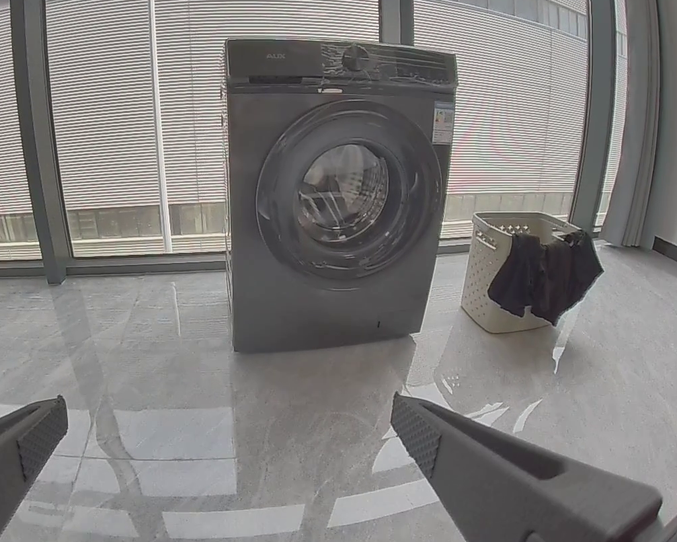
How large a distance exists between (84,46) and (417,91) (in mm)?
1213

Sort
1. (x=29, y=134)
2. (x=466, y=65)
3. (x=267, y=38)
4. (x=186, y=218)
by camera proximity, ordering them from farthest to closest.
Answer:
(x=466, y=65) > (x=186, y=218) > (x=29, y=134) > (x=267, y=38)

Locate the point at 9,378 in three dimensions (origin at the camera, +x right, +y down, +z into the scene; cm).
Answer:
(-85.6, 33.8, 65.6)

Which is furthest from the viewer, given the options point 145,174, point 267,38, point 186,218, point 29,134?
point 186,218

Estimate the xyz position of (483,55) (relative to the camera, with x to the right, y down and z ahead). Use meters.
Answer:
(0.756, -0.981, 1.513)

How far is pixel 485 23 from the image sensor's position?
1.45m

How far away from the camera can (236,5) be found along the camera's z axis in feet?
3.48

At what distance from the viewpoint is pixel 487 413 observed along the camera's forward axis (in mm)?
883

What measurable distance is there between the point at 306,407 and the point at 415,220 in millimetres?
534

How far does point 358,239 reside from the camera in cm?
93.8

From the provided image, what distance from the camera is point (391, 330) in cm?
109.3

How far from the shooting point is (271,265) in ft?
2.80

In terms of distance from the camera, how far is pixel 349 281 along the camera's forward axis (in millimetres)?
937

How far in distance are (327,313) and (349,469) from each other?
0.41m

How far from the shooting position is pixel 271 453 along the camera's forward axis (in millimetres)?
703

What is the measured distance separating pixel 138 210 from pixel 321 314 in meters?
0.90

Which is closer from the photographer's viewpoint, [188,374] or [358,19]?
[188,374]

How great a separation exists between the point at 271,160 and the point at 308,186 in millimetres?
138

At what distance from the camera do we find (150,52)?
102.2 centimetres

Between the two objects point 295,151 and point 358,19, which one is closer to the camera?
point 295,151

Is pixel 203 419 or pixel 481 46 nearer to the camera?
pixel 203 419

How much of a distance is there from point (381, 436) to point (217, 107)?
1222 millimetres

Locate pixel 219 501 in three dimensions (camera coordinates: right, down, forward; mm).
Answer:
(-193, 444, 579)
